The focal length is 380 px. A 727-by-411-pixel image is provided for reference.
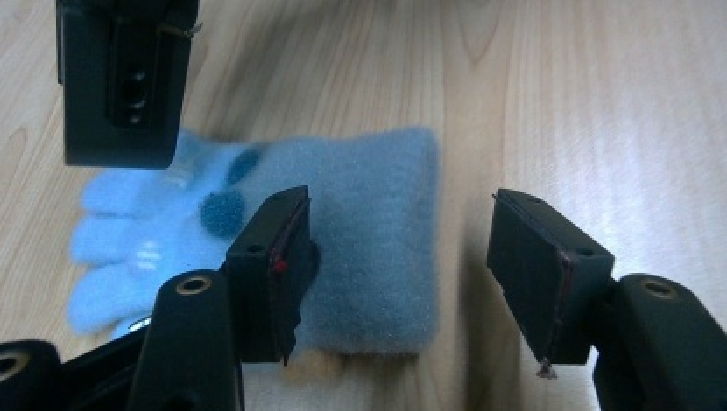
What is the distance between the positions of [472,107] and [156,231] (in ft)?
0.369

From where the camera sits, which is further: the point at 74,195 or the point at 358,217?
the point at 74,195

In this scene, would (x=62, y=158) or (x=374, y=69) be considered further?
(x=62, y=158)

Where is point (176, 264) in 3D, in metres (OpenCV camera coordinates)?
(-0.050, 0.016, 0.101)

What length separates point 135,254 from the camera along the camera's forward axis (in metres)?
0.107

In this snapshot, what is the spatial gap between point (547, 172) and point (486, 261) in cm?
4.1

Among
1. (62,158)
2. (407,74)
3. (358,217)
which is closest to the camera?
(358,217)

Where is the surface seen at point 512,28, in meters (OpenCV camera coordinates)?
(0.059, -0.071, 0.151)

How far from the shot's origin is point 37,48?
22.5 centimetres

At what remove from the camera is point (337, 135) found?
148 mm

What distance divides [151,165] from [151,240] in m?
0.027

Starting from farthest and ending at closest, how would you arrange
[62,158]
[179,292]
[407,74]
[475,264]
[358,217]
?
[62,158]
[407,74]
[475,264]
[358,217]
[179,292]

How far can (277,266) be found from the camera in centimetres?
6.9

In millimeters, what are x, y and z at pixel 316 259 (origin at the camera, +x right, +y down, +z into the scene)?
(-12, 13, 94)

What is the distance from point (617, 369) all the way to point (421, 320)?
0.136 feet

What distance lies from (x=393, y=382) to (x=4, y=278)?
16.4cm

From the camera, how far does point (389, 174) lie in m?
0.094

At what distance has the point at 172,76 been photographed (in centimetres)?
8.0

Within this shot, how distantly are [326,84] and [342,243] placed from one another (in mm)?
92

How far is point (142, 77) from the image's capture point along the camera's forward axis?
0.077 m

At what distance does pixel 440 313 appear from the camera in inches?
4.42

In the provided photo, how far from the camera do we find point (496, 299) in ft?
0.361
